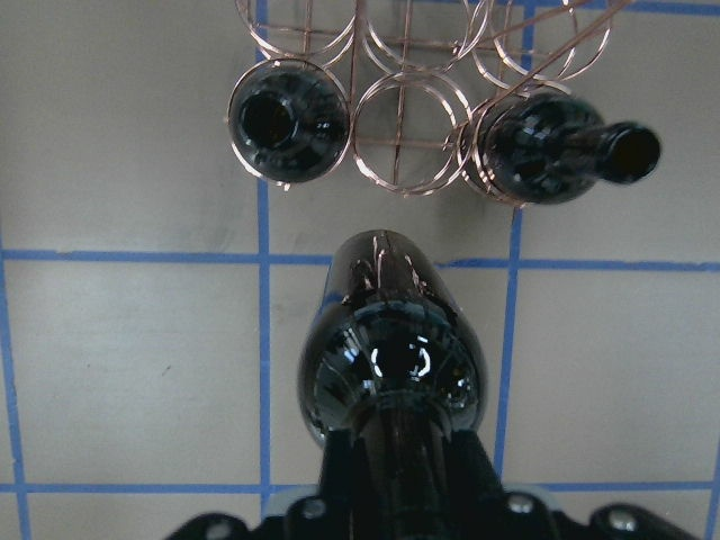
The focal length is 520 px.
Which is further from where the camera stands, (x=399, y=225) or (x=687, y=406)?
(x=687, y=406)

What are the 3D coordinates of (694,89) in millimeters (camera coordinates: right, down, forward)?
(304, -164, 479)

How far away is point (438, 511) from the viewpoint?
116 millimetres

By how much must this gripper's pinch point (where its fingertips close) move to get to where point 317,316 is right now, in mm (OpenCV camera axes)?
(-31, -40, 52)

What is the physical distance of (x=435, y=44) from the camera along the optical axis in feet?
1.506

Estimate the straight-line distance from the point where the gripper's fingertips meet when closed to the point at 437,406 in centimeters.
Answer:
2.1

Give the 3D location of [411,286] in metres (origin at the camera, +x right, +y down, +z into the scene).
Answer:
(0.018, 0.008, 0.211)

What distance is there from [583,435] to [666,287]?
0.564 feet

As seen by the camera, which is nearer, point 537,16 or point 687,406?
point 537,16

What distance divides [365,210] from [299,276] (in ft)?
0.286

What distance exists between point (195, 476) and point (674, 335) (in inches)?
19.78

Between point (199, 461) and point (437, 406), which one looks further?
point (199, 461)

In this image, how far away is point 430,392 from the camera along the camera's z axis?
172mm

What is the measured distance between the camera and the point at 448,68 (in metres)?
0.462

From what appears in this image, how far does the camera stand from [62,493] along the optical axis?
521 mm

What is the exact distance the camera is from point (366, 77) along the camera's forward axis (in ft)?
1.520

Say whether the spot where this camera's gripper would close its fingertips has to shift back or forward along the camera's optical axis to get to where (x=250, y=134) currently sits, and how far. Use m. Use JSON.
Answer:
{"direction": "forward", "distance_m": 0.066}

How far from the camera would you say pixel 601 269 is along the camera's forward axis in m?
0.505

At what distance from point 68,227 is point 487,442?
1.495 ft

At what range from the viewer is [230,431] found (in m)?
0.517

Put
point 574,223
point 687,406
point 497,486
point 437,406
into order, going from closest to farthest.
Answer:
point 497,486 → point 437,406 → point 574,223 → point 687,406

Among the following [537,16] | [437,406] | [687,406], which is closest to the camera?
[437,406]

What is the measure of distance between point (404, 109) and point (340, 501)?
40.7 cm

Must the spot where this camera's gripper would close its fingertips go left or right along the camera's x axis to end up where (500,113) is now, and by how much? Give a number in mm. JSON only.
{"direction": "right", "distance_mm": 79}

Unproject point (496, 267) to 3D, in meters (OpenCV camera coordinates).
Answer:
(0.125, 0.001, 0.500)

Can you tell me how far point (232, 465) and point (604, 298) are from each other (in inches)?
15.98

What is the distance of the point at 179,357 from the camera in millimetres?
501
